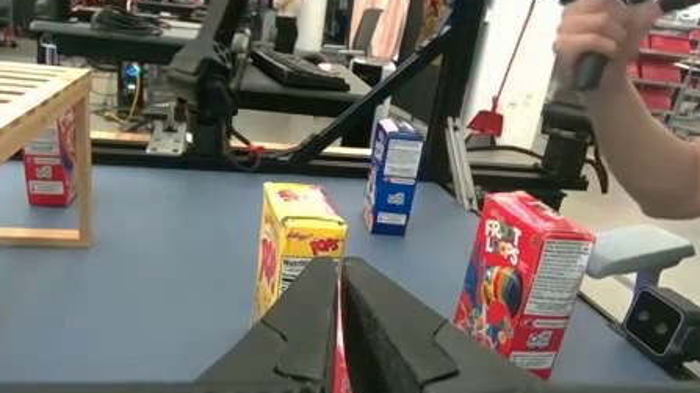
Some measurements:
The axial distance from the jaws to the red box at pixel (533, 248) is 21.2 centimeters.
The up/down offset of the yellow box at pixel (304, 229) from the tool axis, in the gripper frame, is 7.0 centimeters down.
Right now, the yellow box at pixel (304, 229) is 19.4 centimeters from the gripper tips.
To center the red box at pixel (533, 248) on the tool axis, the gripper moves 15.2 centimeters right and 9.8 centimeters down.
